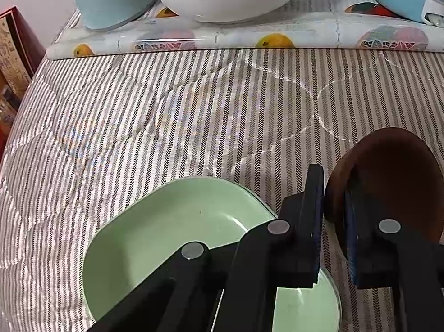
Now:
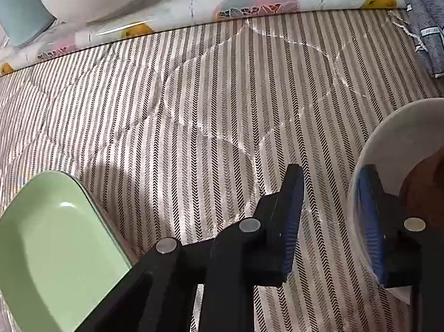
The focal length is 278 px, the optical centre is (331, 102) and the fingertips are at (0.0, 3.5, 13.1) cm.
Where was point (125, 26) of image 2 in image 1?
[264, 36]
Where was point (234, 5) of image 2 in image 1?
[377, 37]
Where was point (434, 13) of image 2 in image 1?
out of view
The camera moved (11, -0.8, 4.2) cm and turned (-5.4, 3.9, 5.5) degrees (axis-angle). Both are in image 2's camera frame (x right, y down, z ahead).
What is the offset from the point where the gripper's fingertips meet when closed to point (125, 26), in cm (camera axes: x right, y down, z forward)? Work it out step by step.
In image 1: (264, 36)
Lens distortion: too large to triangulate
Depth by eye ~ 20.8 cm
Right of the camera ~ -20.1 cm
Down from the camera ~ -7.4 cm
From the fingertips = (right, down, depth) - fingertips = (-20.1, -7.4, 20.8) - (0.0, 3.5, 13.1) = (-20.1, -10.9, 7.7) cm
If I closed now, would that point be between the fingertips? no
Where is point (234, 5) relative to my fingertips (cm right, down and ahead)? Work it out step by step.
In image 1: (377, 37)
Lens distortion: too large to triangulate
Depth by eye ~ 23.1 cm
Right of the camera ~ -8.8 cm
Down from the camera ~ -8.9 cm
From the fingertips = (right, down, depth) - fingertips = (-8.8, -8.9, 23.1) - (0.0, 3.5, 13.1) = (-8.8, -12.4, 10.0) cm
If I closed now, would that point be between the fingertips? no
